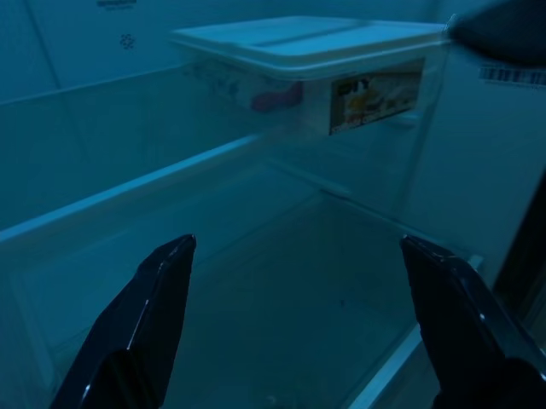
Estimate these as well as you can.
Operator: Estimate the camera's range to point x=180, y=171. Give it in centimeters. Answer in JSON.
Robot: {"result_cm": 19.8}
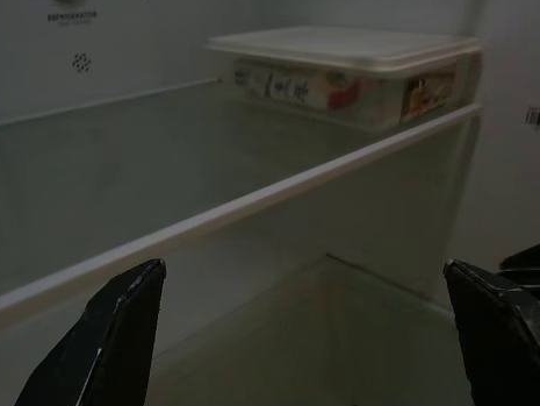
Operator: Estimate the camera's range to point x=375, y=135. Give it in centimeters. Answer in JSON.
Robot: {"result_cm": 35.1}
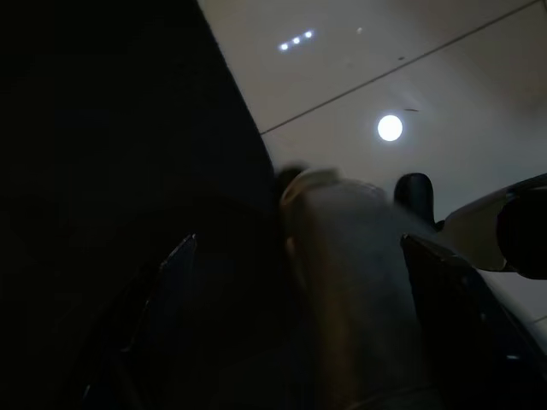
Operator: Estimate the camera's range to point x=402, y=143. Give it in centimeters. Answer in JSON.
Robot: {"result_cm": 62.6}
